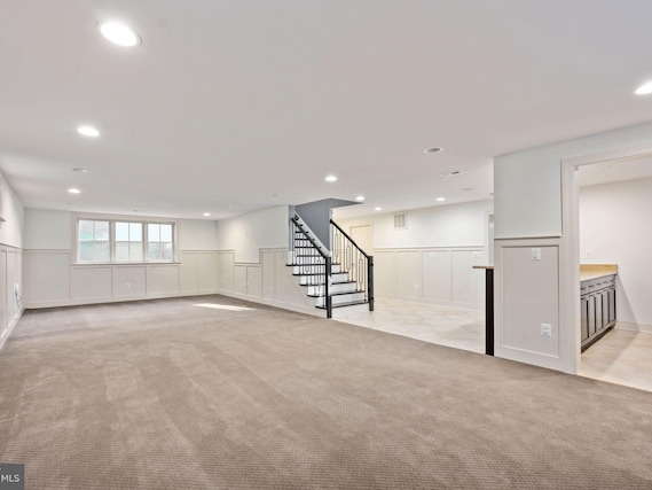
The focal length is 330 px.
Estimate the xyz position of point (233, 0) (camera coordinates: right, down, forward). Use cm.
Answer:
(-40, -105, 141)

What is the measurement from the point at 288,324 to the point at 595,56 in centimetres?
503

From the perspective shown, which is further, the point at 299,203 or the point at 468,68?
the point at 299,203

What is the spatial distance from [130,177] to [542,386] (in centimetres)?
547

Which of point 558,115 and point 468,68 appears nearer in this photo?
point 468,68

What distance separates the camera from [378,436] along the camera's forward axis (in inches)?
88.0

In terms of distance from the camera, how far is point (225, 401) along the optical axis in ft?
9.00

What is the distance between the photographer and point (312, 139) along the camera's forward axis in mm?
3253

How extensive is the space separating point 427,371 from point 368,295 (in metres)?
3.66

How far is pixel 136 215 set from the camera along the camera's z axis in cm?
882

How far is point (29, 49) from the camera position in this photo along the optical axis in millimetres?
1703

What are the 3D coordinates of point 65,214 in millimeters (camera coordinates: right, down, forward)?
(-6377, -757, 7873)

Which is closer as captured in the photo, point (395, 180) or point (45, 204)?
point (395, 180)

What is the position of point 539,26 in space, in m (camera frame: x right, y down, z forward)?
(1.03, -1.06, 1.67)

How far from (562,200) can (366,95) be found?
247 centimetres

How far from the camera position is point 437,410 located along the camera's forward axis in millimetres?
2627

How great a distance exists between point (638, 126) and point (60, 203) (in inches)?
363

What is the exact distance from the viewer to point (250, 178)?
4.83 meters

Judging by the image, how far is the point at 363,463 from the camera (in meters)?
1.95

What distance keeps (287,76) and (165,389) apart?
2803 mm

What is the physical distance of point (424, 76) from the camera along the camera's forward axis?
2.10 m

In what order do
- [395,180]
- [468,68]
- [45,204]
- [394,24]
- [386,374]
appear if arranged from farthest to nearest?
1. [45,204]
2. [395,180]
3. [386,374]
4. [468,68]
5. [394,24]

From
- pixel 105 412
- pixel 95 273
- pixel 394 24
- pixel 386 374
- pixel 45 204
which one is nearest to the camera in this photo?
pixel 394 24
